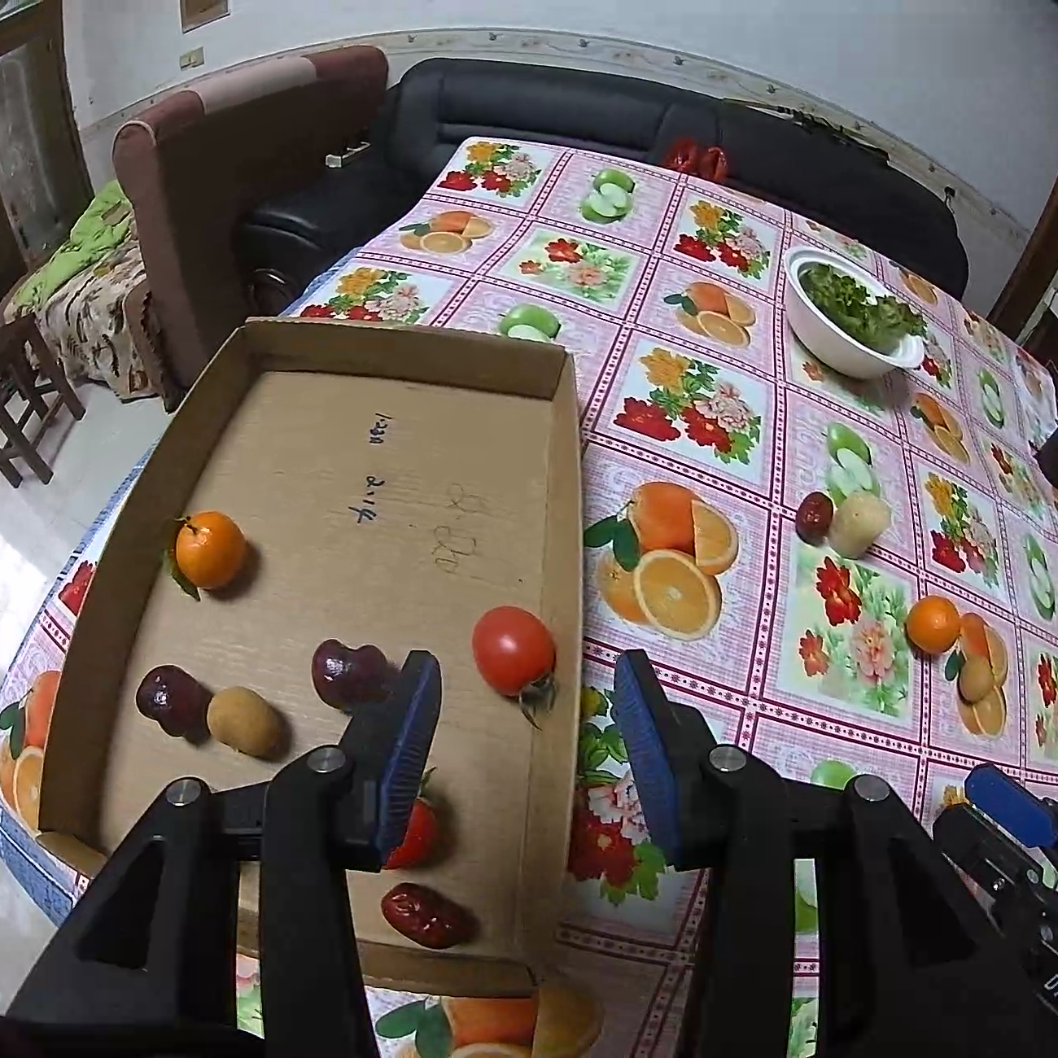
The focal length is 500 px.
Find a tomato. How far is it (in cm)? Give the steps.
Pixel: (513, 649)
Opposite edges: (484, 613), (536, 681)
Size in the image = √((536 − 484)² + (681 − 613)²) = 86 px
True size ≈ 3.3 cm
Distance from the camera = focal length × true size ÷ size in the image = 500 × 3.3 ÷ 86 = 19.2 cm
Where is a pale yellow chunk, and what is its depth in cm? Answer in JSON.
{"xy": [861, 526], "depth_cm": 23.9}
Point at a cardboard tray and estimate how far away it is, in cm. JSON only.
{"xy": [564, 505], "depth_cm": 23.1}
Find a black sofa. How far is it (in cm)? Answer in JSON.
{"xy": [634, 149], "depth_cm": 107.5}
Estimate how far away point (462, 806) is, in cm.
17.3
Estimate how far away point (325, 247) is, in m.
1.007
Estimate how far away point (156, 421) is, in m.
1.274
